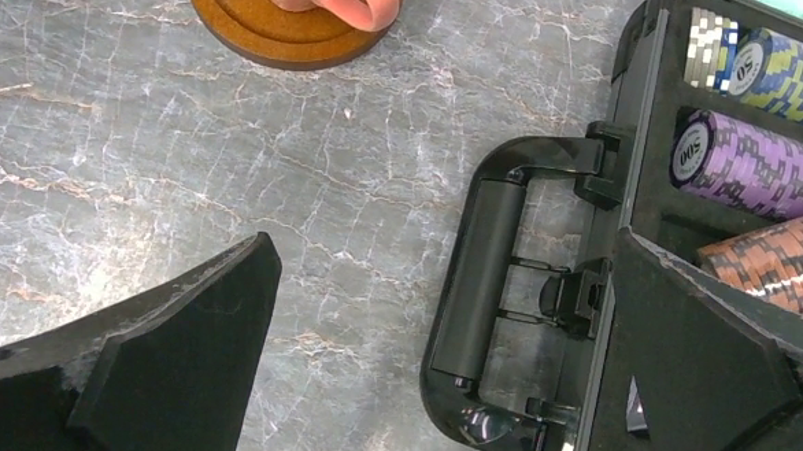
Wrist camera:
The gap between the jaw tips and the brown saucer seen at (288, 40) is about 0.173m.
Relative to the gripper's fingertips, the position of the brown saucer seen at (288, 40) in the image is higher.
